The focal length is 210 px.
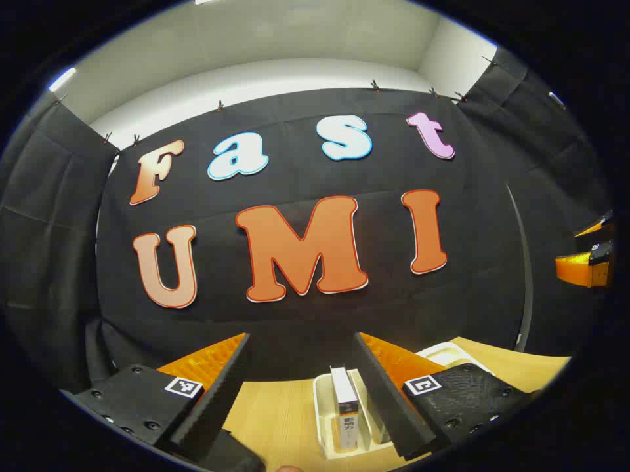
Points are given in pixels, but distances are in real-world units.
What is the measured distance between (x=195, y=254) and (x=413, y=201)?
0.74 meters

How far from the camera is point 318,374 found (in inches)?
23.67

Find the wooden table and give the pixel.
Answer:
(279,419)

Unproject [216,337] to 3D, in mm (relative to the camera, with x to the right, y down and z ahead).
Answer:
(-327, 394, 580)

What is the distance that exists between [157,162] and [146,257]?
0.46 metres

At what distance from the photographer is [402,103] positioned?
2.305 feet

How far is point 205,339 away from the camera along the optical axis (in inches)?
22.77

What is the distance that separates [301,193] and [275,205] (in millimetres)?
90

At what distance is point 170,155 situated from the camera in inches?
26.15

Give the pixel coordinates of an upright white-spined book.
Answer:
(344, 396)

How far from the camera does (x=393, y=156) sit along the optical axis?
0.66 meters

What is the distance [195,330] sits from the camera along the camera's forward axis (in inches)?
22.80

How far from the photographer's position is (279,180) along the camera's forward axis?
638 millimetres

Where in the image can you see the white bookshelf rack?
[322,419]

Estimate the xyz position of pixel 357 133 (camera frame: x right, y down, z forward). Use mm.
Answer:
(162, -419, 665)

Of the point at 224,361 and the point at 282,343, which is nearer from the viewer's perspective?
the point at 224,361

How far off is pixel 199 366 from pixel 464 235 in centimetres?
86.4

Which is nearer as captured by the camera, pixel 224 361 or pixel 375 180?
pixel 224 361

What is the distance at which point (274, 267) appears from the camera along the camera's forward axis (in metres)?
0.60
